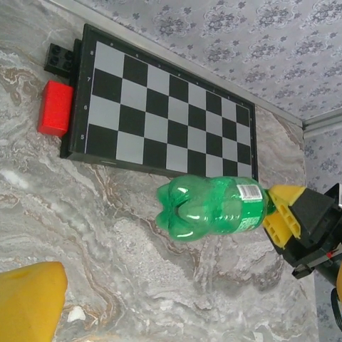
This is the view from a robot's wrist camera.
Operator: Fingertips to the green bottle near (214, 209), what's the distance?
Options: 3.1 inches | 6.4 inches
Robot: 6.4 inches
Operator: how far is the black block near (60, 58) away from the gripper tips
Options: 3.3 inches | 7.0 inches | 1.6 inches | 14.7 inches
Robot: 14.7 inches
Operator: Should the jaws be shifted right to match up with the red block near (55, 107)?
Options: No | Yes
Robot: No
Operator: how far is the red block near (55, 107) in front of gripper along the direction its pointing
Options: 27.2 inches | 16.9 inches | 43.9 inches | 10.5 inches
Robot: 10.5 inches
